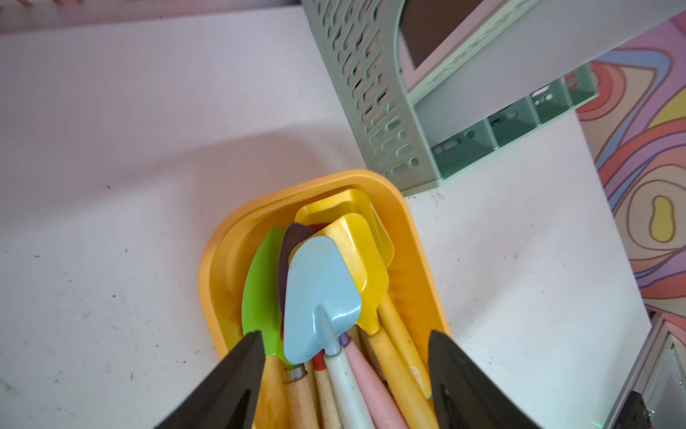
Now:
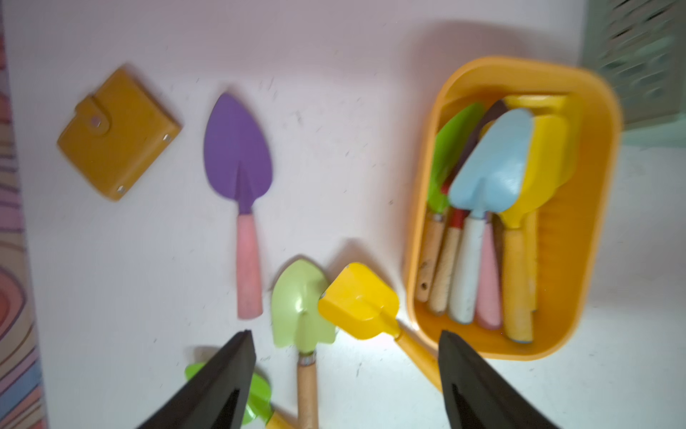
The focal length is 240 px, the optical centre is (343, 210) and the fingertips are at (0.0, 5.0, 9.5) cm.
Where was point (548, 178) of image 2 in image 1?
[377, 265]
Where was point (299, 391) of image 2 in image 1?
out of view
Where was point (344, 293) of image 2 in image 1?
out of view
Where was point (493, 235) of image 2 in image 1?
[360, 349]
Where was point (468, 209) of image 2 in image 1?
[321, 350]
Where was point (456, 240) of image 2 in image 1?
[328, 384]
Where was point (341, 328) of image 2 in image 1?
out of view
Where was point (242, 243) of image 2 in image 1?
out of view
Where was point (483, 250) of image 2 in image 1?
[357, 378]
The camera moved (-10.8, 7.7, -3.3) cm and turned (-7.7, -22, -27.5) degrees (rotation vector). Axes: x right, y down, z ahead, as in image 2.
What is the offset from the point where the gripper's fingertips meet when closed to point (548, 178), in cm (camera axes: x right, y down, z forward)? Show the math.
Match in image 1: (377, 265)
Lens distortion: small
Without the rotation = (377, 265) rotated by (7.7, 22, 27.5) degrees = (449, 270)
Parallax in x = 449 − 548 = -99 px
Pixels from centre = 449 − 343 = 106 px
Depth = (focal length × move right − pixels from centre × move ahead) ÷ parallax = (240 × (-10.8) − 106 × (-3.3)) ÷ (-99) = (-2592 − (-349.8)) ÷ (-99) = -2242.2 ÷ (-99) = 22.6 cm
Right of the camera = (x − centre x) × depth ÷ focal length = (548 − 343) × 22.6 ÷ 240 = 19.3 cm
Down from the camera = (y − centre y) × depth ÷ focal length = (178 − 210) × 22.6 ÷ 240 = -3.0 cm
From the fingertips = (right, down, depth) − fingertips = (19.3, -3.0, 22.6) − (0.0, 5.0, 9.5) = (19.3, -8.0, 13.1) cm
Is that point where the fingertips would close? no
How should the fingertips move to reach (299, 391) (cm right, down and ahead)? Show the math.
Match in image 1: out of view, so can't triangulate
Estimated depth ≈ 27.1 cm
Right of the camera ≈ -5.0 cm
Down from the camera ≈ 19.1 cm
From the fingertips = (right, down, depth) − fingertips = (-5.0, 19.1, 27.1) − (0.0, 5.0, 9.5) = (-5.0, 14.1, 17.6) cm
Is that point where the fingertips would close? no
